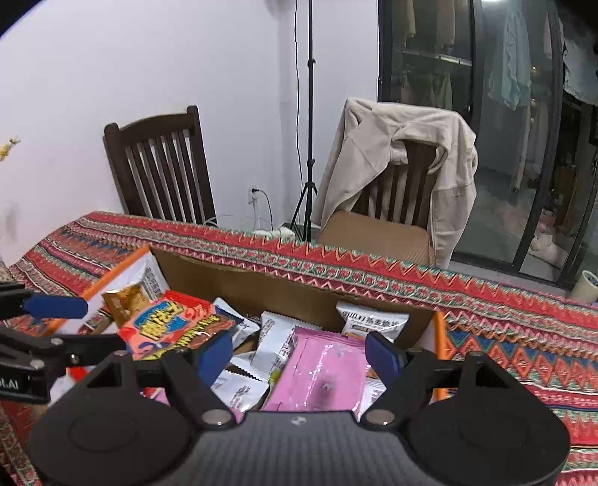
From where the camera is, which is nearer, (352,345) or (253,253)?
(352,345)

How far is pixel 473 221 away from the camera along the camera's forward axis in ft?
5.465

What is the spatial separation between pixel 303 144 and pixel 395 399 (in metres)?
1.701

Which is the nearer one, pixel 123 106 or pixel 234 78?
pixel 123 106

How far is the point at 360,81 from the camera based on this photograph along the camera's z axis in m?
1.260

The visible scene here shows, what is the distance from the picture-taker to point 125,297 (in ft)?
0.824

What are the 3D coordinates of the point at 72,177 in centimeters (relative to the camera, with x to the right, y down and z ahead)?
(-59.6, -24.1, 51.6)

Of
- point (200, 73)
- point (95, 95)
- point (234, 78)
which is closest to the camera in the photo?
point (95, 95)

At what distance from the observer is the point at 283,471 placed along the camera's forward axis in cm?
4.0

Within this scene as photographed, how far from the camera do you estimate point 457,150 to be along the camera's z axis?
755mm

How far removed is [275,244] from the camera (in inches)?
16.85

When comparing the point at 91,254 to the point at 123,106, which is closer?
the point at 91,254

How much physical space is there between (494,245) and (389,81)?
51.56 inches

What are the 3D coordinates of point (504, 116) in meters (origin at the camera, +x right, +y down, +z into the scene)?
(1.470, -1.102, 1.359)

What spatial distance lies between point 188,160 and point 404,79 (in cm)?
136.1

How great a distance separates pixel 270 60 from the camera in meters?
1.232

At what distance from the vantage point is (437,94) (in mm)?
1293

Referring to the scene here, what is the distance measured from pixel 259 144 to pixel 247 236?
44.79 inches

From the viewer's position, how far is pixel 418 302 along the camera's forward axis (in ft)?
1.038

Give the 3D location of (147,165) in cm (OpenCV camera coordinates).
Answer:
(-47.1, -32.2, 72.6)

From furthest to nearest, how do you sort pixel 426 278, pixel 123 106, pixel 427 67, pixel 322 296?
pixel 427 67 > pixel 123 106 > pixel 426 278 > pixel 322 296

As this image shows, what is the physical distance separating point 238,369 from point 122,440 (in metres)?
0.194

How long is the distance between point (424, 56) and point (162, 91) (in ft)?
4.854
